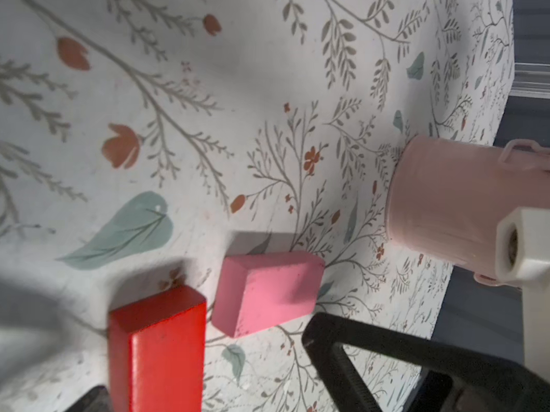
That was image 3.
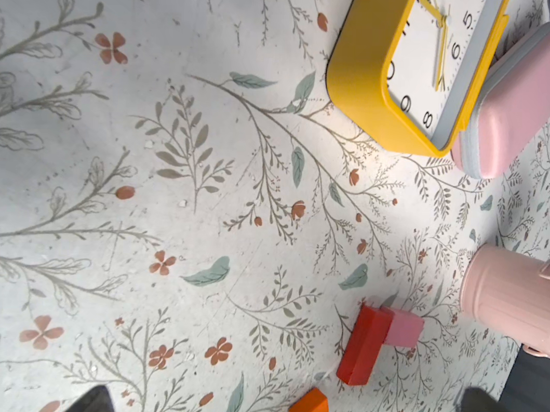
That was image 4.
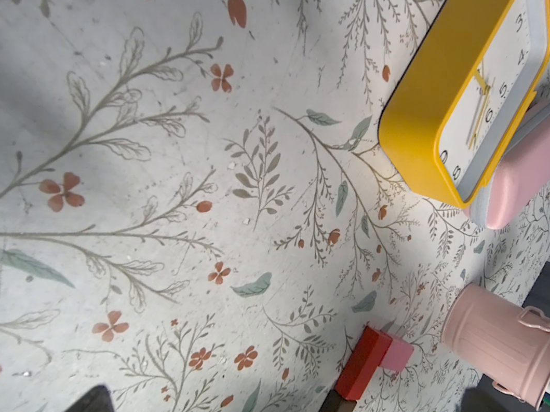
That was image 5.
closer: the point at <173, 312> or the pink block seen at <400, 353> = the point at <173, 312>
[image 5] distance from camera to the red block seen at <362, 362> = 29.7 centimetres
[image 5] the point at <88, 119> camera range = 12.8 centimetres
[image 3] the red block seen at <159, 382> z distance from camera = 11.3 centimetres
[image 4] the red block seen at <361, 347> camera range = 27.8 centimetres
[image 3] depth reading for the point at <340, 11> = 16.3 centimetres
